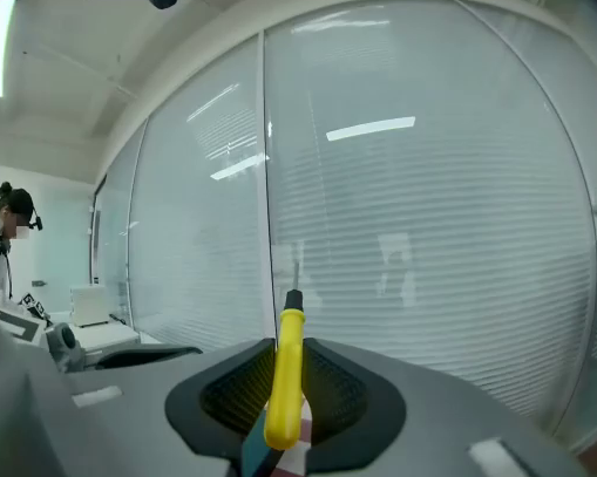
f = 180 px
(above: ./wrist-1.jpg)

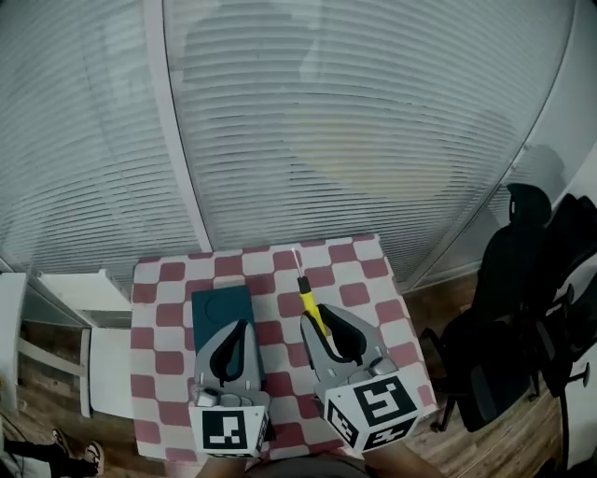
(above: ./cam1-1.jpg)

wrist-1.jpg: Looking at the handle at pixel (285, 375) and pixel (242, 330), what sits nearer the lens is the handle at pixel (285, 375).
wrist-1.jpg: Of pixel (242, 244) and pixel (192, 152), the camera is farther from pixel (192, 152).
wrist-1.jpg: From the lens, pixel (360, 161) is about 42 centimeters away.
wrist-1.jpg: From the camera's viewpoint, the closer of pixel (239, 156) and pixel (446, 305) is pixel (446, 305).
